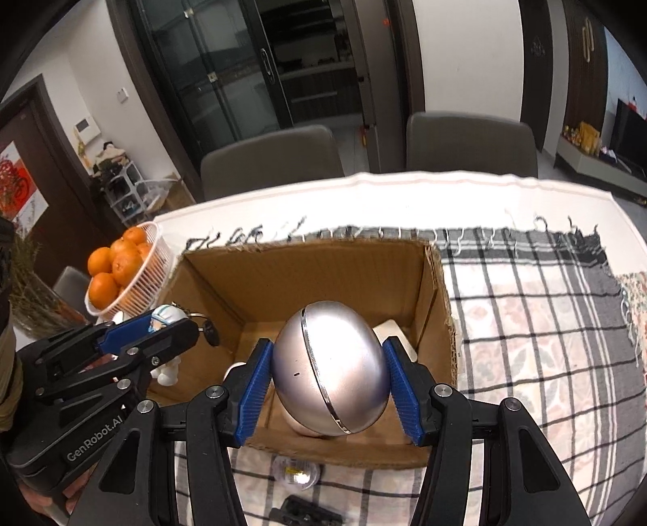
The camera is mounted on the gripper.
<question>Report the depth value at the open cardboard box at (307, 275). (in centimetres) Use a full sentence.</question>
<answer>The scene depth at the open cardboard box at (307, 275) is 22.1 centimeters.</answer>
<question>From where this photo was taken, how far away is pixel (252, 181)? (in centimetres) Use a full sentence.</question>
<answer>In this image, the depth of pixel (252, 181) is roughly 56.0 centimeters.</answer>
<question>Tell me which of the figurine at (163, 318) and pixel (180, 437) is more distant from the lens. Use a full sentence.</question>
<answer>Between pixel (180, 437) and the figurine at (163, 318), the one that lies farther from the camera is the figurine at (163, 318).</answer>
<question>Please tell me the depth of pixel (134, 372) as seen from the camera. (in centimetres) Use a full sentence.</question>
<answer>In camera coordinates, pixel (134, 372) has a depth of 8.5 centimeters.</answer>
<question>What's the camera's distance to pixel (263, 130)? (in centimetres) Use a full sentence.</question>
<answer>From where the picture was taken, pixel (263, 130) is about 127.0 centimeters away.</answer>
<question>Checking: how far is the figurine at (163, 318) from the open cardboard box at (307, 275)? (in centimetres) Use a full sentence.</question>
<answer>The open cardboard box at (307, 275) lies at a distance from the figurine at (163, 318) of about 12.6 centimeters.</answer>
<question>What distance separates pixel (455, 225) from the camera? (in centimetres) Use a full sentence.</question>
<answer>Pixel (455, 225) appears at a camera distance of 36.8 centimeters.</answer>
<question>Camera distance of pixel (338, 109)? (in centimetres) Use a full sentence.</question>
<answer>The distance from the camera to pixel (338, 109) is 262.0 centimeters.</answer>
